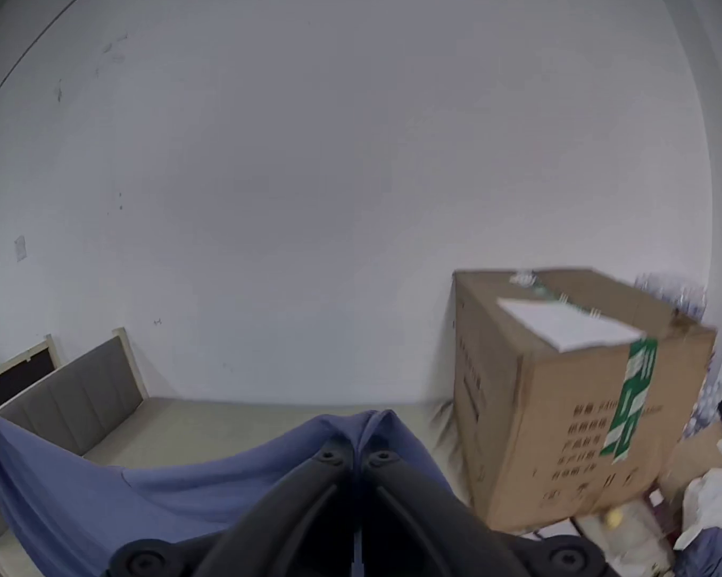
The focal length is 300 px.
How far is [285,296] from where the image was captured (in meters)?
1.08

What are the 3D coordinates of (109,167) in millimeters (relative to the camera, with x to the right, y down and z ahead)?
(-1166, -598, 1025)

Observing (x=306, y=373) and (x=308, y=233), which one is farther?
(x=306, y=373)

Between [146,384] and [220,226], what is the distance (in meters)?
0.99

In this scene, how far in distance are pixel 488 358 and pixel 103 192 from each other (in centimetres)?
168.9

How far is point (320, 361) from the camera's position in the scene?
1130 mm

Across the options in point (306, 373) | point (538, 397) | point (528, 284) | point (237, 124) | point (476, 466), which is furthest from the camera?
point (306, 373)

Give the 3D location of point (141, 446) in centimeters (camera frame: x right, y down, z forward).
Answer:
(-86.5, 60.5, 87.2)

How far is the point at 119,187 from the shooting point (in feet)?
3.43

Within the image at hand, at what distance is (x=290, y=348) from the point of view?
113.0cm

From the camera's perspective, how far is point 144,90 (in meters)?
0.92

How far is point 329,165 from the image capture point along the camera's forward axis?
0.95m

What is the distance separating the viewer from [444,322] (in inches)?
40.94

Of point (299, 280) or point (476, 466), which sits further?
point (299, 280)

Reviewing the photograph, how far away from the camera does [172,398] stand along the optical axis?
4.089 feet

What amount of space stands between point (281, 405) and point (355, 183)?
0.91 m

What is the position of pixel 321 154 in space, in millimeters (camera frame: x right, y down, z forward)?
(-130, -448, 945)

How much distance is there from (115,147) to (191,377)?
1.16 meters

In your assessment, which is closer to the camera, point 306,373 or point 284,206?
point 284,206

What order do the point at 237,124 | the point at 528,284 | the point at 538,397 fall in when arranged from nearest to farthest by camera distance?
1. the point at 538,397
2. the point at 528,284
3. the point at 237,124

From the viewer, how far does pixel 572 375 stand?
1.352 feet

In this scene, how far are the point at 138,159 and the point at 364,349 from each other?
1.26 m

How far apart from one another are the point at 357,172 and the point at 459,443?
3.086 feet
